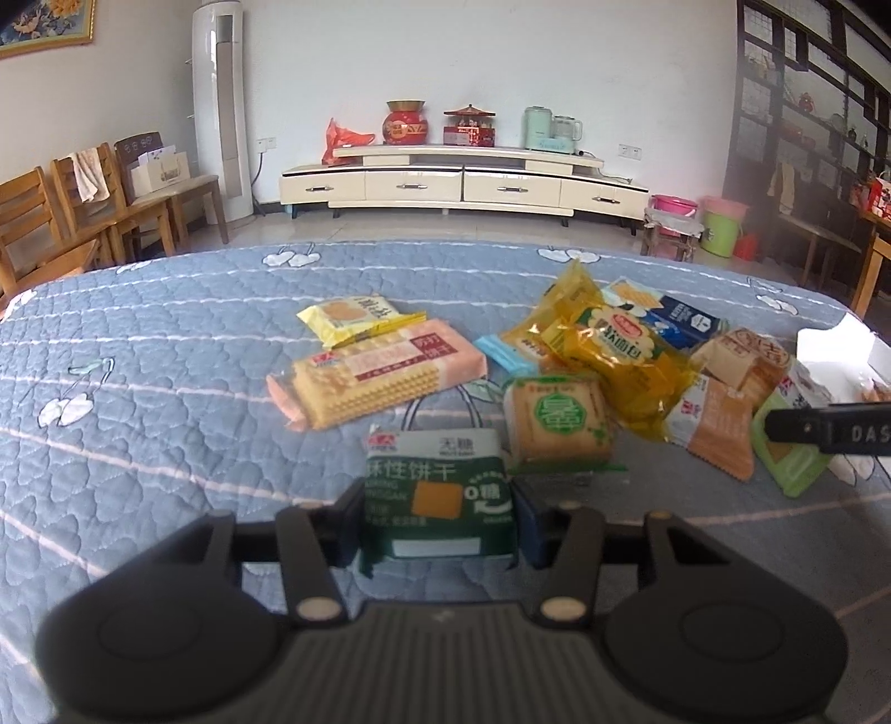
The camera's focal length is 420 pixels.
- Which side border of the image, left or right, has more space between it and the blue quilted cloth near (140, 418)?
= right
- If this image were projected onto a see-through screen, is the blue quilted cloth near (140, 418) on the right or left for viewers on the projector's side?
= left
